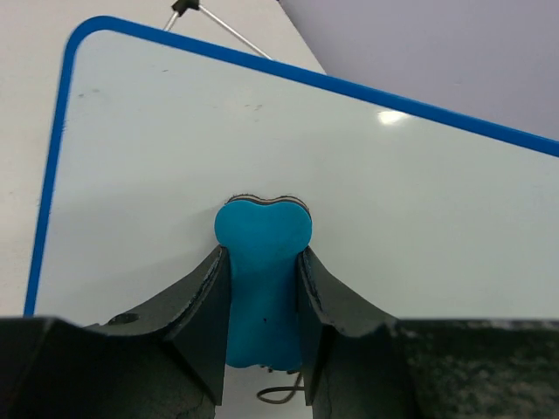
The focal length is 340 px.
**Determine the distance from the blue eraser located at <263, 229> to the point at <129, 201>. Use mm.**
62 mm

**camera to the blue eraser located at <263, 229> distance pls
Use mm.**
133 mm

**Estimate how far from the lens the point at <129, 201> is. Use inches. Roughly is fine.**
6 in

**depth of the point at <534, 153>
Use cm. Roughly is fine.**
14 cm

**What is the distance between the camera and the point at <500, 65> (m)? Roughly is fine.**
0.48 m

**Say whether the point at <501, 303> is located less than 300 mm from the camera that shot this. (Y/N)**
Y

